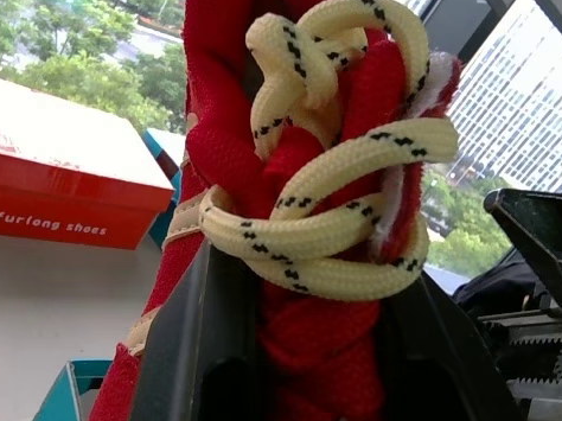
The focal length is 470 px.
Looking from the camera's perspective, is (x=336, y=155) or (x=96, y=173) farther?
(x=96, y=173)

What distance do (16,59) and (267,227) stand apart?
0.91 m

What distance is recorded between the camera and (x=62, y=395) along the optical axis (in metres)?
0.24

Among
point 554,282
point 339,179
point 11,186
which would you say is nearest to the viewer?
point 339,179

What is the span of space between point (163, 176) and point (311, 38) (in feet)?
1.58

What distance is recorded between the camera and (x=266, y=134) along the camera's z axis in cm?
7.4

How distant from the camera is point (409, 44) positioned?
0.225ft

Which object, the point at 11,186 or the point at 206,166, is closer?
the point at 206,166

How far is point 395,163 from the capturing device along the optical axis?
6.1 centimetres

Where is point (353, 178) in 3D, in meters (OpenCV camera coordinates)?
(0.009, -0.004, 0.062)

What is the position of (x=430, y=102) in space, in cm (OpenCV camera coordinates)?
(2.1, -1.5, 6.6)

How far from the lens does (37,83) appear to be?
2.742 feet

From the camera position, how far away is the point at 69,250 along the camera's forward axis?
1.562ft

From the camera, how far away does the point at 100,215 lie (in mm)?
483

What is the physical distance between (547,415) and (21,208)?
44.3cm

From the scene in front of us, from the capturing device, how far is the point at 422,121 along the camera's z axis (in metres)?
0.06

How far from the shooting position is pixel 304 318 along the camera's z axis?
6.3 cm

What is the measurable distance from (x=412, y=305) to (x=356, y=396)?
1.5cm

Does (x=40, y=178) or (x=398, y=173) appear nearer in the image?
(x=398, y=173)

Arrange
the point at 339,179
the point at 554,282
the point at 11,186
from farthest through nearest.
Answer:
the point at 11,186
the point at 554,282
the point at 339,179

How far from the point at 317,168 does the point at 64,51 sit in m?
0.92

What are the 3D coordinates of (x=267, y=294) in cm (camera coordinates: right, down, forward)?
(-0.2, 1.2, 6.8)
